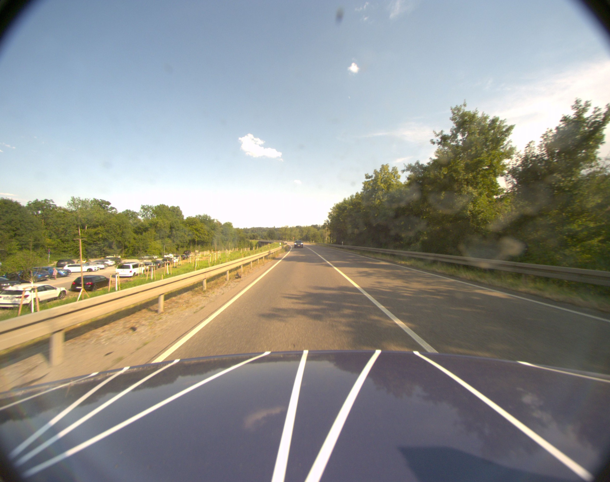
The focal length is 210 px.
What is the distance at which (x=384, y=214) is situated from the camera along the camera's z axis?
20294 millimetres

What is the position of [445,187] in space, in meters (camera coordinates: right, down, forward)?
(7.23, -2.88, 11.12)

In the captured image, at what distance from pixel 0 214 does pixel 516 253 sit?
228 ft

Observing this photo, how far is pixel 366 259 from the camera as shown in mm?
17819

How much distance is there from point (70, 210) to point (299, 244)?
6774cm

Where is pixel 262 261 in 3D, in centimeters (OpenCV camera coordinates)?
(-351, 147, 1710)

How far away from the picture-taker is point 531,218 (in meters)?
9.03

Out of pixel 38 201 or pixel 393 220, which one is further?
pixel 38 201

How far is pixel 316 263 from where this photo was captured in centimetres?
1536

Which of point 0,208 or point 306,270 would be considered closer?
point 306,270

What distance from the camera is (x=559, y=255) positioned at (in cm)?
812

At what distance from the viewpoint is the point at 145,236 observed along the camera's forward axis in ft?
216

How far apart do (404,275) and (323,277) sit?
12.2ft

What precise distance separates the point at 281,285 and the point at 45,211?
81.3m

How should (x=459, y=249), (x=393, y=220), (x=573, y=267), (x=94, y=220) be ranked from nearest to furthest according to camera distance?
(x=573, y=267) → (x=459, y=249) → (x=393, y=220) → (x=94, y=220)

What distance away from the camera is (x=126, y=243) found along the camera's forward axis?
206ft

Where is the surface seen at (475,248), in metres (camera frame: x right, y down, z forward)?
(9.20, 0.27, 11.67)

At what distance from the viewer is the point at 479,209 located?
11.9m

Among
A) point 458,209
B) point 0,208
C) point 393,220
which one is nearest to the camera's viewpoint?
point 458,209

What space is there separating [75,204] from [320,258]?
78.3 meters

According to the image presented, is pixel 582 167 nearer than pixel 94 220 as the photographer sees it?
Yes

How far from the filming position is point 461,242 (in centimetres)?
1248

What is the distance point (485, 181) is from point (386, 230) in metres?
11.8
